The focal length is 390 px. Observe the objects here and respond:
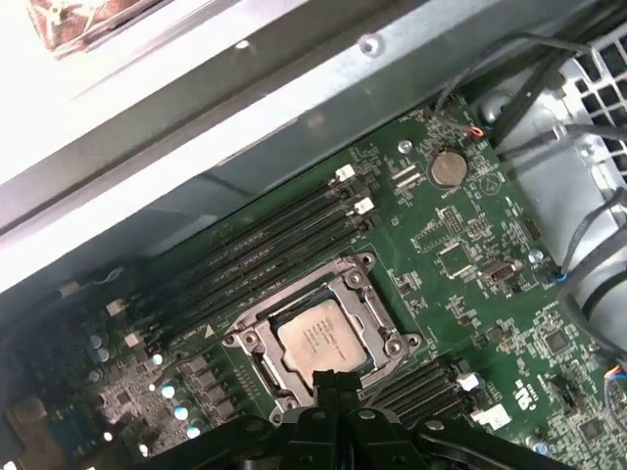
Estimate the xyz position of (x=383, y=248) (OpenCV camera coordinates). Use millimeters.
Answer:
(42, 5, 232)

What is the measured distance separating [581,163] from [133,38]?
0.297 metres

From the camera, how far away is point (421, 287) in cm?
23.3

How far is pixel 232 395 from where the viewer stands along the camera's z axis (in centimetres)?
23.6

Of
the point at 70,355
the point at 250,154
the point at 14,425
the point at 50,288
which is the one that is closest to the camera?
the point at 250,154

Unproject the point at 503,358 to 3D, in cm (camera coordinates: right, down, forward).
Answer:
(11.6, 7.3, 23.5)

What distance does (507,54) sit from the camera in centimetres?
22.7

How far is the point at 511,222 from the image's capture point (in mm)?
231

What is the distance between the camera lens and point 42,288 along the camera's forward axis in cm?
16.6

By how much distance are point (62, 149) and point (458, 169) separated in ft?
0.654

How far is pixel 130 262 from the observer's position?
223 mm

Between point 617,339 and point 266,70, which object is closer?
point 266,70

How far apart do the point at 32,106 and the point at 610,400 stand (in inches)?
16.12

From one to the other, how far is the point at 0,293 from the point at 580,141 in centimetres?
29.2

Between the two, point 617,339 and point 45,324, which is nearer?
point 45,324

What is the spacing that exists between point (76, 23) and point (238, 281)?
0.192 metres

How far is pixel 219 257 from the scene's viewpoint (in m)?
0.232

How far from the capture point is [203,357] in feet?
0.750

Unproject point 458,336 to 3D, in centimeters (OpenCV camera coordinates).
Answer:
(8.8, 5.9, 23.4)

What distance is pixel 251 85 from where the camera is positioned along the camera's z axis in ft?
0.261

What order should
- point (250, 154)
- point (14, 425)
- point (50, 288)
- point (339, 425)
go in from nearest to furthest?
point (339, 425)
point (250, 154)
point (50, 288)
point (14, 425)

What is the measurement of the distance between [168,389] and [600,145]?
0.984 ft

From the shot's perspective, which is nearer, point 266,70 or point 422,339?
point 266,70
